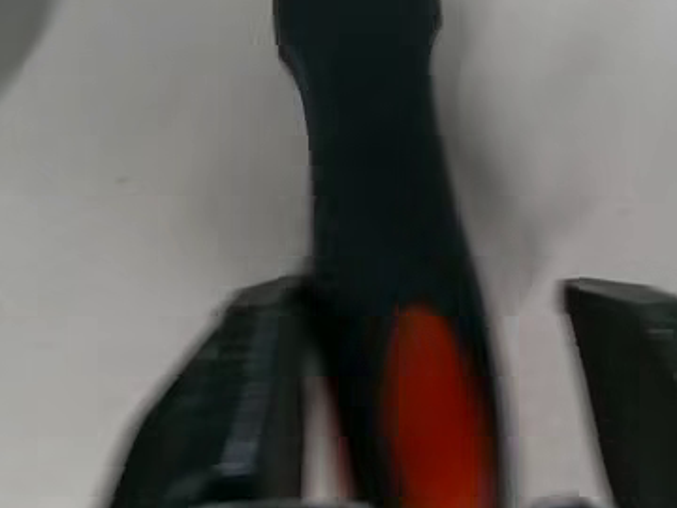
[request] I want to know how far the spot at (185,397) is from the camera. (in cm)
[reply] 7.2 cm
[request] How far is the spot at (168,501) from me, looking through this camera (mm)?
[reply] 63 mm
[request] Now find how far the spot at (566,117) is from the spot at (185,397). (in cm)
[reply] 7.5 cm
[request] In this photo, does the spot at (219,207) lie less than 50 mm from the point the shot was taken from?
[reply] No
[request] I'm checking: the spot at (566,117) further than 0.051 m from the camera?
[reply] Yes
